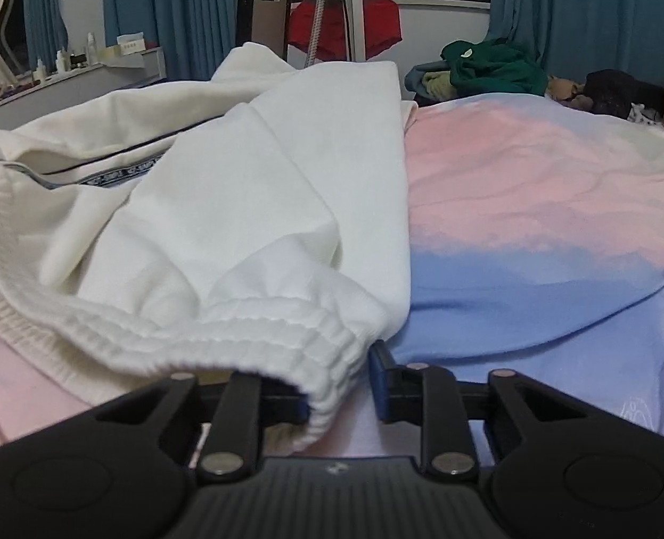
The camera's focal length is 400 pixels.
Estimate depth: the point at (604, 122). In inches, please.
Approximately 20.3 in
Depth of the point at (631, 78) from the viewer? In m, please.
Approximately 1.005 m
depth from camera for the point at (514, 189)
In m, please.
Approximately 0.375 m
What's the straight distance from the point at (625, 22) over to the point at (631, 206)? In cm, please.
Approximately 152.3 cm
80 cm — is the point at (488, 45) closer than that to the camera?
Nope
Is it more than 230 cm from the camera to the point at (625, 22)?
Nope
